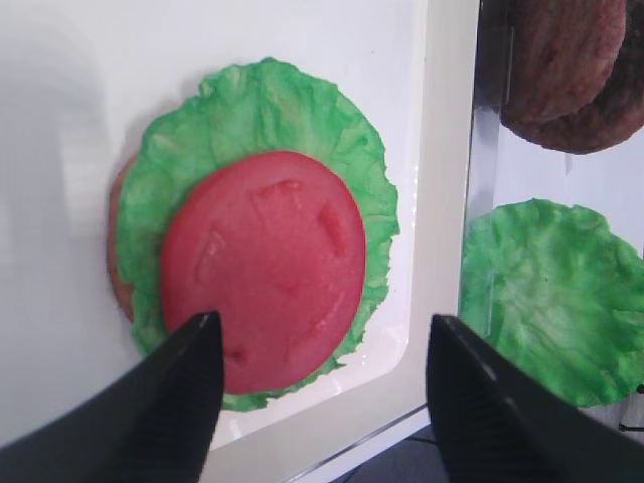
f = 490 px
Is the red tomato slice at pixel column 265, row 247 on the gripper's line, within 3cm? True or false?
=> True
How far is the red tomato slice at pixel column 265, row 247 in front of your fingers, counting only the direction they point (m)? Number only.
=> 0.04
